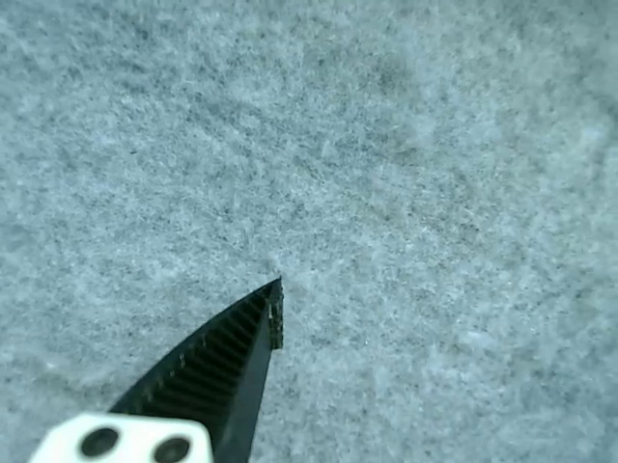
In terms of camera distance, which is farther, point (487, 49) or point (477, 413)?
point (477, 413)

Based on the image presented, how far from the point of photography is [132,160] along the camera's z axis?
0.413 feet

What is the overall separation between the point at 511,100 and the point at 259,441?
0.137 meters

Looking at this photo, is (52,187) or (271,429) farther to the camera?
(271,429)

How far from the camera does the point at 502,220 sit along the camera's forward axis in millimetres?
144

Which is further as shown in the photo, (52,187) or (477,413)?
(477,413)

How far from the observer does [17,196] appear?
0.404 feet

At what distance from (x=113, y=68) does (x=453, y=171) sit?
105 millimetres

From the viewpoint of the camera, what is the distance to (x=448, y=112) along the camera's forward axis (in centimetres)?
13.6

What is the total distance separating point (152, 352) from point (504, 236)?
4.71 inches

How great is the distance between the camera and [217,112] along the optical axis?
0.127 metres

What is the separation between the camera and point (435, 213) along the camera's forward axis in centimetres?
14.1

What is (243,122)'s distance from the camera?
128 mm

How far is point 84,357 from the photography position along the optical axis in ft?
0.437

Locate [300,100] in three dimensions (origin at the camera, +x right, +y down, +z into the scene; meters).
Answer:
(-0.003, -0.039, 0.129)

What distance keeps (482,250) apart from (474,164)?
29mm

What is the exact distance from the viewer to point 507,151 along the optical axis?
141mm

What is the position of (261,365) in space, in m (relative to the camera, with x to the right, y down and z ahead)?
(-0.012, 0.033, 0.108)

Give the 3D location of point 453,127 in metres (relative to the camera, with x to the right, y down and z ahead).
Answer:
(0.045, -0.033, 0.137)

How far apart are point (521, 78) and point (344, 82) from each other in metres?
0.057

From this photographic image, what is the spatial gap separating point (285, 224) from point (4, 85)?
0.282ft
